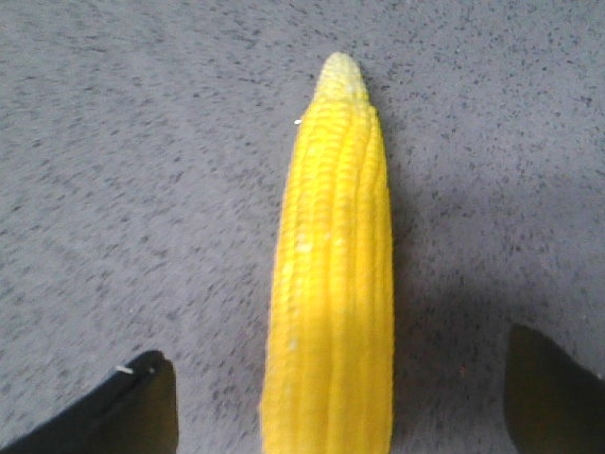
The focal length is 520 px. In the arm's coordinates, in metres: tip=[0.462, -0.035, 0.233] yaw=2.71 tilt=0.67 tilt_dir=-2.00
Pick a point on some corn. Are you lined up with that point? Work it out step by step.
Corn: pixel (327, 395)
Going straight down, the gripper lands at: (348, 395)
Error right in the picture ≈ -0.008 m
Error up in the picture ≈ 0.000 m
Picture right, in the arm's axes = (cos(yaw), sin(yaw)) = (cos(2.71), sin(2.71)) = (-0.908, 0.418)
Picture up, in the arm's axes = (-sin(yaw), cos(yaw)) = (-0.418, -0.908)
Move = error right * picture right + error up * picture up = -0.008 * (-0.908, 0.418) + 0.000 * (-0.418, -0.908) = (0.007, -0.003) m
Target = tip + move = (0.462, -0.035) + (0.007, -0.003) = (0.469, -0.038) m
Distance to move = sqrt(0.007^2 + (-0.003)^2) = 0.008 m
Lined up (within 0.02 m)? 0.008 < 0.02, so yes
